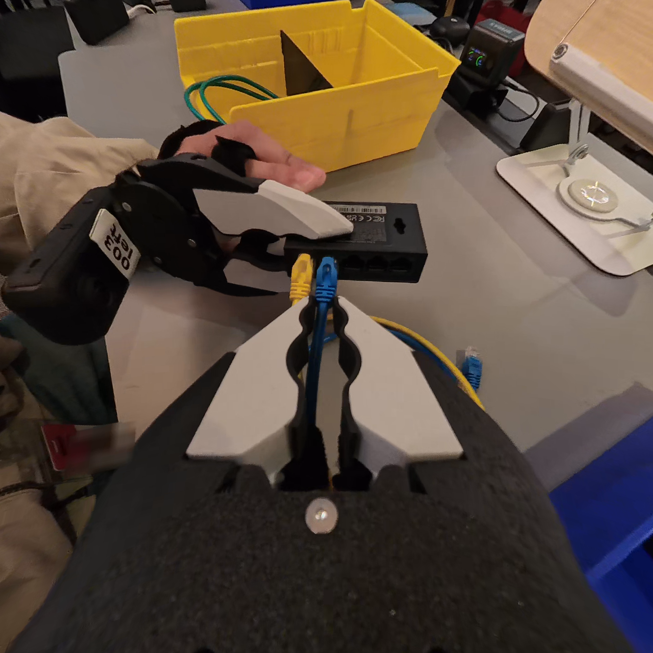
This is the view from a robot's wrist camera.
How far is pixel 64,545 from me, looking through this camera? Answer in centimetres. Round it.
23 cm.

pixel 279,8 vs pixel 523,522, which is further away
Pixel 279,8.

Let me know the depth of pixel 79,154. Answer in centimetres. Round it.
24 cm.

From this vantage point, how far off is pixel 45,303? Answer in centimetres. Round it.
13 cm.

Need the farther of pixel 528,13 and pixel 9,442 from the camera.
Pixel 528,13.

What is the direct line distance between pixel 523,522 and pixel 528,13? Answer in centimetres. Round it.
347 cm.

